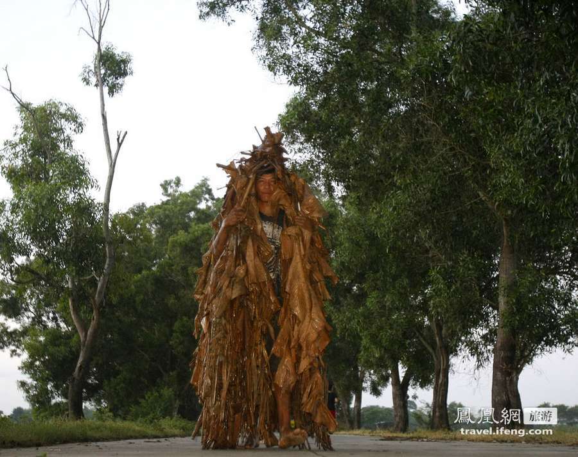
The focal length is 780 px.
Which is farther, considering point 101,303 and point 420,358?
point 420,358

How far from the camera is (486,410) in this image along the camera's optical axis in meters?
18.9

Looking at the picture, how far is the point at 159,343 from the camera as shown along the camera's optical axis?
36500 millimetres

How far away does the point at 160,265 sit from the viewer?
38.5m

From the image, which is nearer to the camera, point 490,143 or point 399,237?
point 490,143

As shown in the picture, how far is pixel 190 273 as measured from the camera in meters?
37.8

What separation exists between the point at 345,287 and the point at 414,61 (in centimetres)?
1557

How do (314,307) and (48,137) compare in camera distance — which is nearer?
(314,307)

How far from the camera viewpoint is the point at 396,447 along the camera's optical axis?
10.2 metres

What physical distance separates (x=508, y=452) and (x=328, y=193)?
14512 mm

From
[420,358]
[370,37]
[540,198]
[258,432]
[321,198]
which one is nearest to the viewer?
[258,432]

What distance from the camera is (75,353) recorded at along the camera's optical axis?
3459cm

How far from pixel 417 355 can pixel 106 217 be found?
12.6 meters

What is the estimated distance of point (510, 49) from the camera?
43.2 feet

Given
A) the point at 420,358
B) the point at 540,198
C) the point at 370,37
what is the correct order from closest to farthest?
the point at 540,198, the point at 370,37, the point at 420,358

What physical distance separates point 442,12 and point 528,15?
35.0ft

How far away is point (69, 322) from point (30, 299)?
3.85 meters

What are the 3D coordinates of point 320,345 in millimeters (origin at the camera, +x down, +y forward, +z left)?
(1201, 7969, -319)

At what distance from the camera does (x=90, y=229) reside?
2305 centimetres

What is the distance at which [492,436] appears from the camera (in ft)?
50.6

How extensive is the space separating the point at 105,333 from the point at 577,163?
28188 millimetres

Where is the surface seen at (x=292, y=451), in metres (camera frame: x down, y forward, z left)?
(2.10, 7.32, -0.03)

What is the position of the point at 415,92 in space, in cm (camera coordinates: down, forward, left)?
(-298, 1700, -276)
